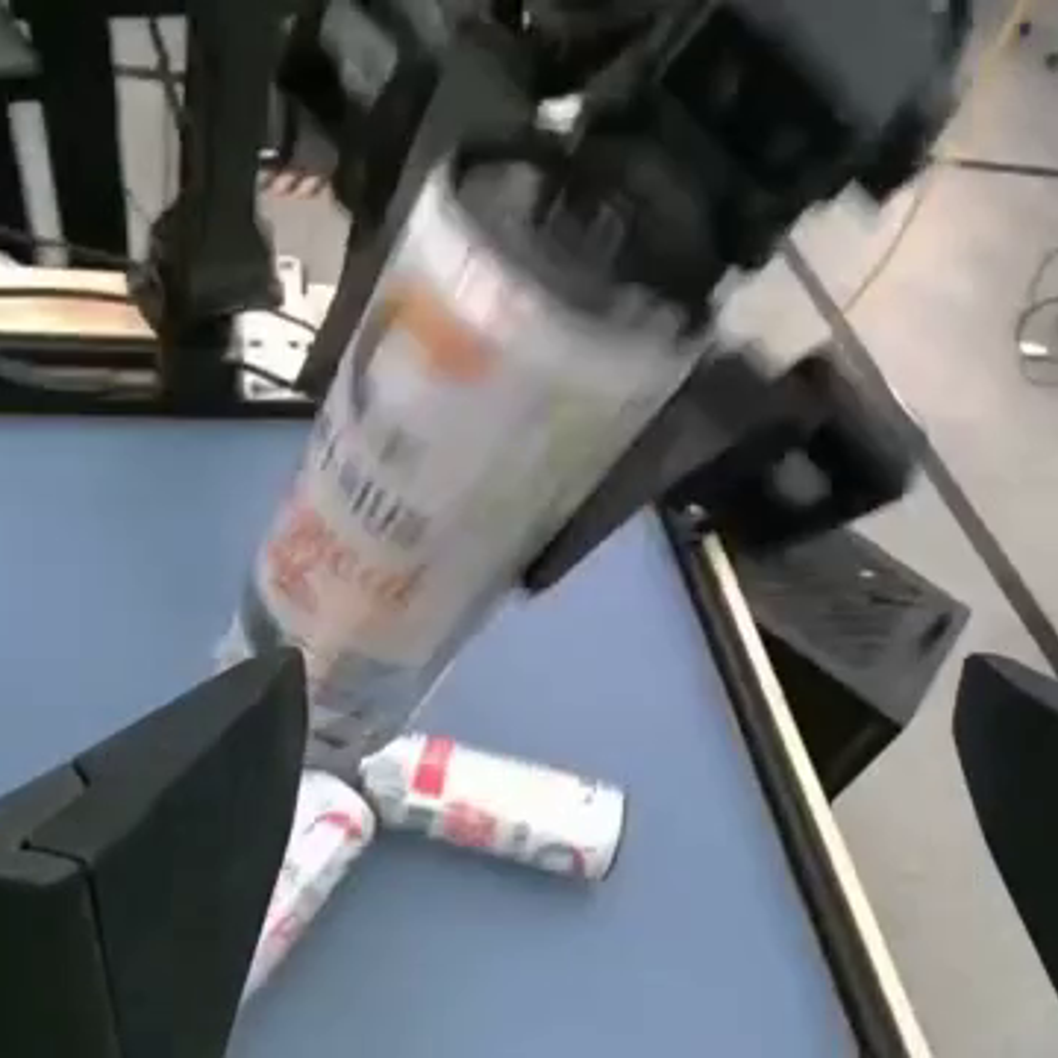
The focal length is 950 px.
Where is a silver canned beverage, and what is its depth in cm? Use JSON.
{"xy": [512, 365], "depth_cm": 19.7}
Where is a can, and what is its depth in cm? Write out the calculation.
Location: (501, 806)
Endpoints: (477, 851), (504, 755)
Size in the image = sqrt((504 - 477)^2 + (851 - 755)^2) = 100 px
Real size ≈ 5.6 cm
Depth = focal length * real size / size in the image = 950 * 5.6 / 100 = 53.2 cm
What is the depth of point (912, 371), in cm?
252.3
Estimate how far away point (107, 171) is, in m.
0.891
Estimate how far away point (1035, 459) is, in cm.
240.0
